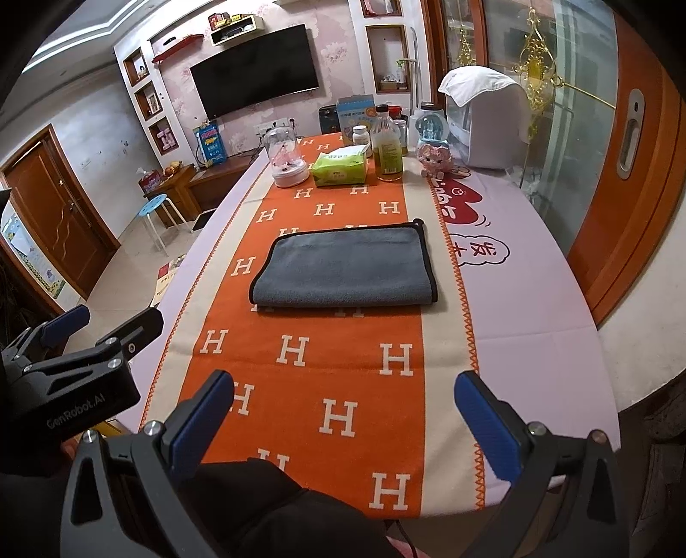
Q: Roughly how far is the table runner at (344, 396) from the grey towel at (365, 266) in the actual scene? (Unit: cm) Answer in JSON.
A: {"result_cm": 21.7}
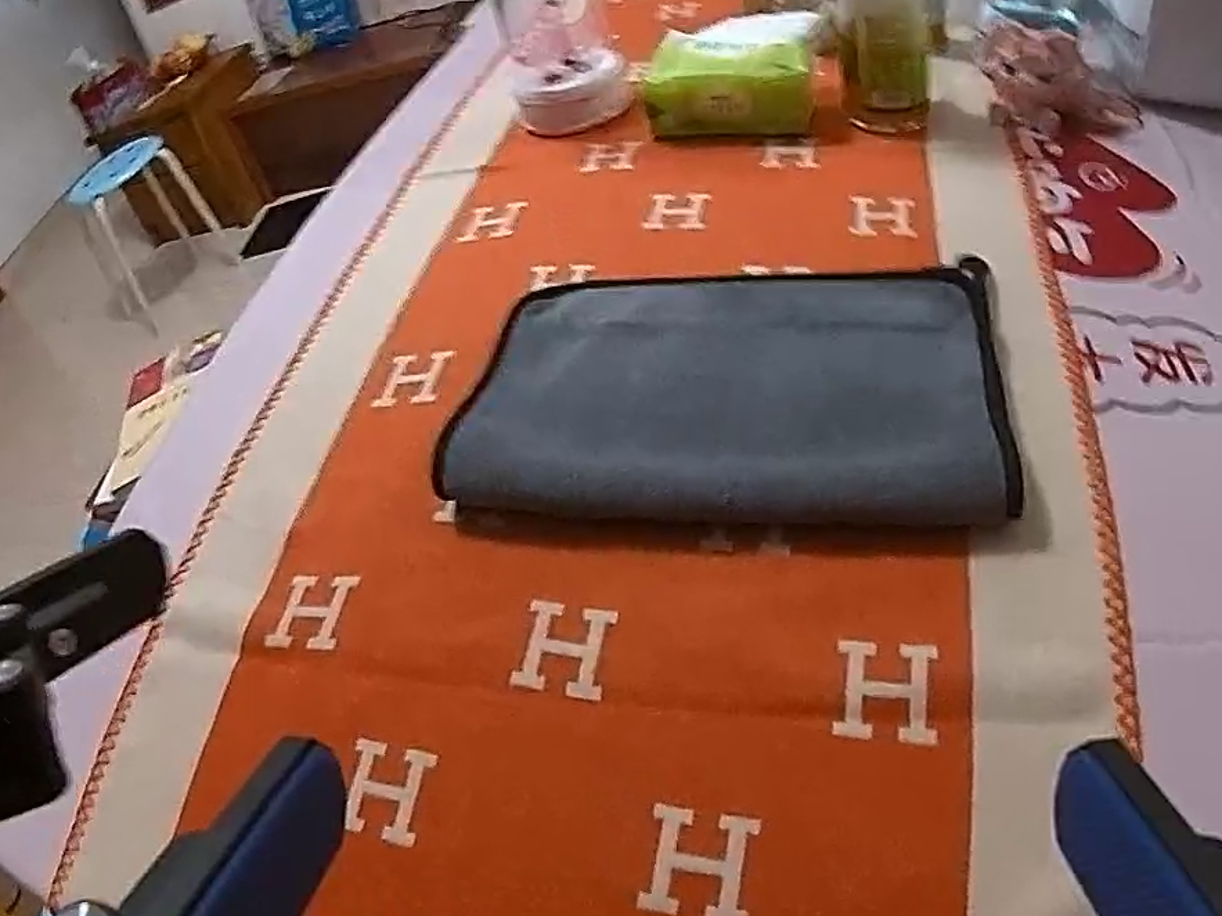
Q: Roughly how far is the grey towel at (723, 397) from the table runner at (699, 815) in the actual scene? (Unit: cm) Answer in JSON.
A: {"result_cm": 22.6}
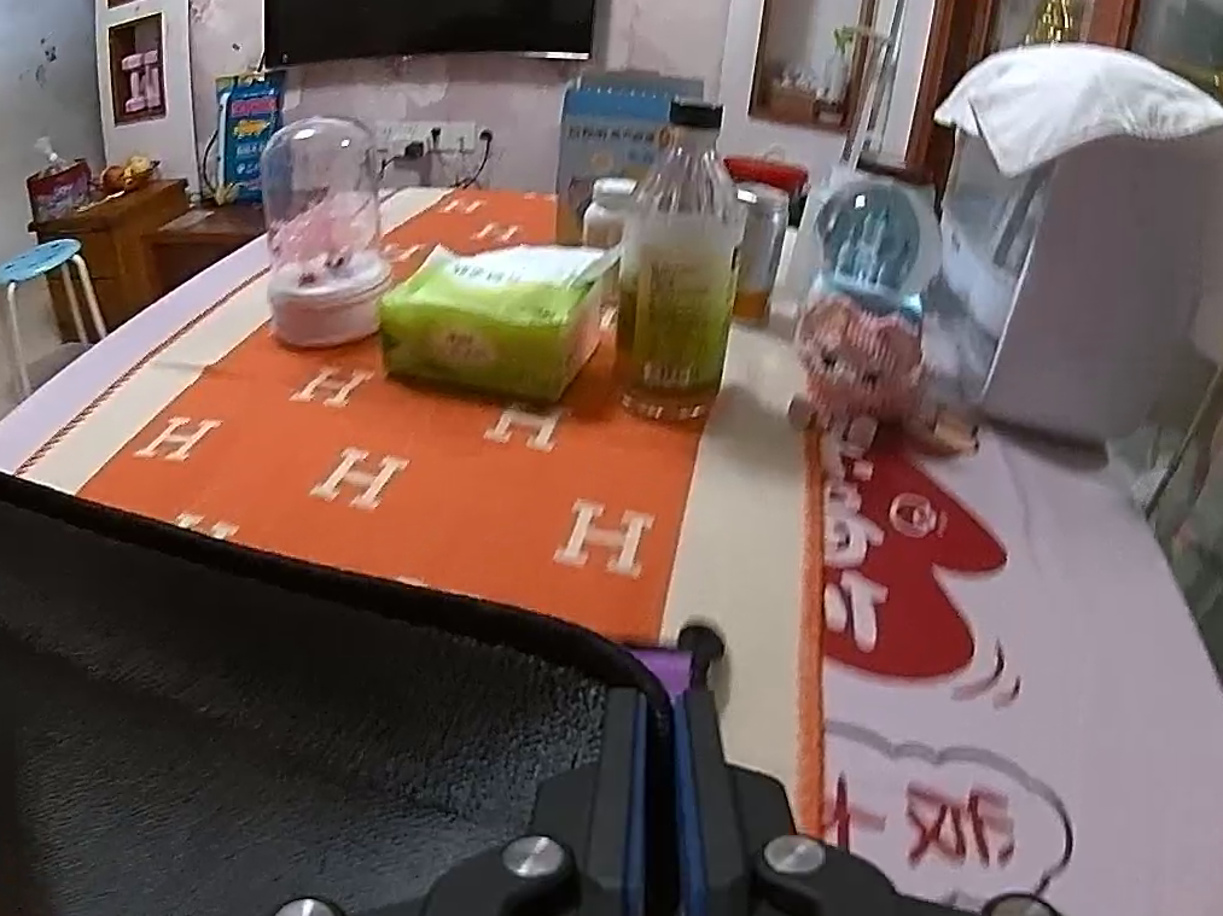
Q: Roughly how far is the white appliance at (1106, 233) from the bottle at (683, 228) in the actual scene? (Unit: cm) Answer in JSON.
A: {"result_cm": 28.7}
